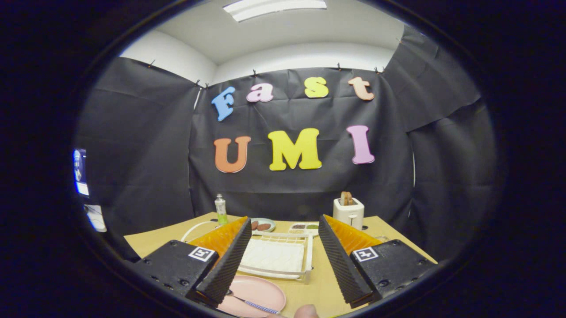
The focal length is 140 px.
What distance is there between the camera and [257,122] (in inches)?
38.89

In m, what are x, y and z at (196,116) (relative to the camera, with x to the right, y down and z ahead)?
(-0.808, -0.474, 1.026)

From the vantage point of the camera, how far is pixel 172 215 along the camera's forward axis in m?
0.718

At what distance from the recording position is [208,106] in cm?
106.4

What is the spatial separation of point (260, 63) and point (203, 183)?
155.7cm

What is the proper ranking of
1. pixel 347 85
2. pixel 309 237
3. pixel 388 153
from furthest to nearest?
pixel 347 85 → pixel 388 153 → pixel 309 237

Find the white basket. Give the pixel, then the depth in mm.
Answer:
[277,258], 364 mm

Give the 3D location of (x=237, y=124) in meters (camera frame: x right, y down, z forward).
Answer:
(-0.373, -0.330, 0.998)

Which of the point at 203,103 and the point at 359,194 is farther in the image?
the point at 203,103

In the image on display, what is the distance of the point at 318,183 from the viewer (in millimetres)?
874

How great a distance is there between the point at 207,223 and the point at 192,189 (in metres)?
0.479

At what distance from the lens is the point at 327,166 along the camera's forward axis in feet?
2.911

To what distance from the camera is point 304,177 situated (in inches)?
35.20

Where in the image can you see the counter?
(323, 282)

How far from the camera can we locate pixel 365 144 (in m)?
0.862

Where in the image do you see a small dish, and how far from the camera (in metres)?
[264, 225], 0.672 metres

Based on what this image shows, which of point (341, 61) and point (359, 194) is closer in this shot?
point (359, 194)

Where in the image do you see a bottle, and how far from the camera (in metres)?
(220, 209), 0.654 metres

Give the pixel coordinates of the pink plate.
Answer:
(254, 295)

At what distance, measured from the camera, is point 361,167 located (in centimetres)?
85.3

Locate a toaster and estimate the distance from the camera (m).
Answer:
(348, 211), 0.498 m

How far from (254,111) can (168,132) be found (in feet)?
2.374

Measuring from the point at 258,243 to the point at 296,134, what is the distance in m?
0.773
